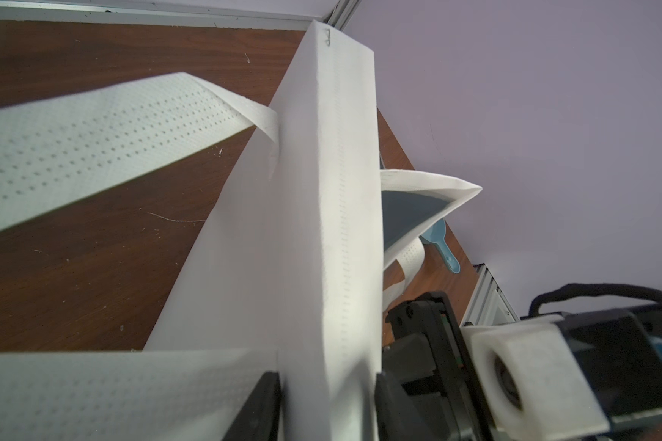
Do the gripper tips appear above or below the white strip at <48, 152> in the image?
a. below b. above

a

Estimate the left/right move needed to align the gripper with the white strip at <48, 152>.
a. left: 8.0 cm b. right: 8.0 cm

a

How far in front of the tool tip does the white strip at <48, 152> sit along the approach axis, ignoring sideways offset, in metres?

0.012 m

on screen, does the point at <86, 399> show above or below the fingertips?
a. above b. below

b

